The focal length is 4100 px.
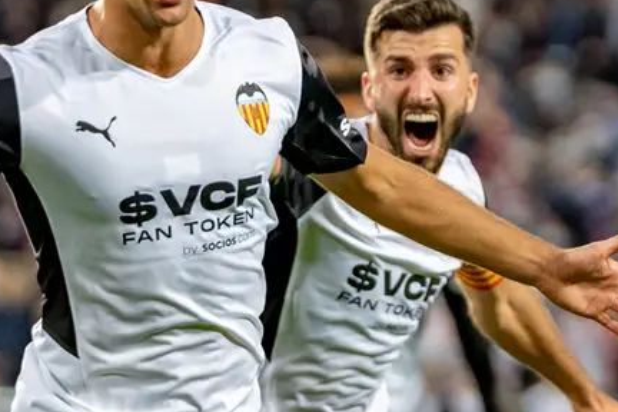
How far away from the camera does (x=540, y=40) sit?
145 feet

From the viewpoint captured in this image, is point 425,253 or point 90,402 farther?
point 425,253

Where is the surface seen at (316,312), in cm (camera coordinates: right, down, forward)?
(3, 35, 1360)

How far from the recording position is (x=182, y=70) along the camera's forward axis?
428 inches

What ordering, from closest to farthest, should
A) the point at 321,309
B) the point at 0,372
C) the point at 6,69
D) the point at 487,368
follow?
the point at 6,69 < the point at 321,309 < the point at 487,368 < the point at 0,372

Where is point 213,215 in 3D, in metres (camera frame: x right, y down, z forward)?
(-0.25, 0.02, 10.72)

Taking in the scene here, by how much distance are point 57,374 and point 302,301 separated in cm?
281

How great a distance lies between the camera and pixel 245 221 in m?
10.9

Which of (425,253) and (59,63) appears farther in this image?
(425,253)

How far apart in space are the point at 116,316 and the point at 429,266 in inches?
128

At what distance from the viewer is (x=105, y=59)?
10.8 meters

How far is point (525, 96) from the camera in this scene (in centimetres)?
4169

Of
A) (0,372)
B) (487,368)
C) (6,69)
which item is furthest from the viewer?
(0,372)

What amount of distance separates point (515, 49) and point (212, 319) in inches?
1293

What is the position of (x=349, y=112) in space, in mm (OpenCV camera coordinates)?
(152, -350, 15304)

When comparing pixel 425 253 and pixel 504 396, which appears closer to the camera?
pixel 425 253

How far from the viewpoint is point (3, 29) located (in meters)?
40.2

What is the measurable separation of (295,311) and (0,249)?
2188cm

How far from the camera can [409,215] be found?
11379mm

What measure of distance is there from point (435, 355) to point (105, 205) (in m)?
21.4

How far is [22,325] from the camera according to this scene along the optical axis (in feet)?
106

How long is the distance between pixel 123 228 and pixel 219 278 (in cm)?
41

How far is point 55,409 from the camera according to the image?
10.9 meters
